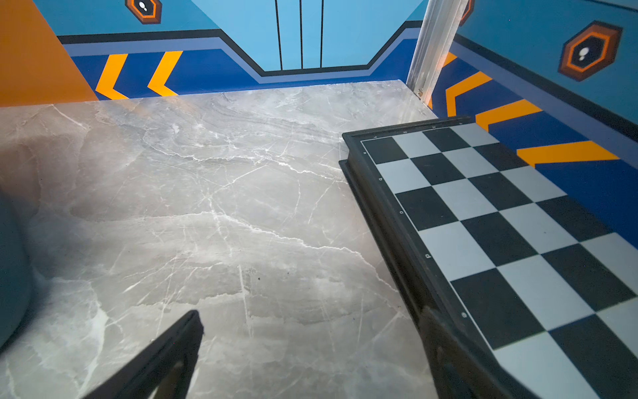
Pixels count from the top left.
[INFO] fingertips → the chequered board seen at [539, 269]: 16 centimeters
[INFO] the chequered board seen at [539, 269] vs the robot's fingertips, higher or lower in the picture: higher
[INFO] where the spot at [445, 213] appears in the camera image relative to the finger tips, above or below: above
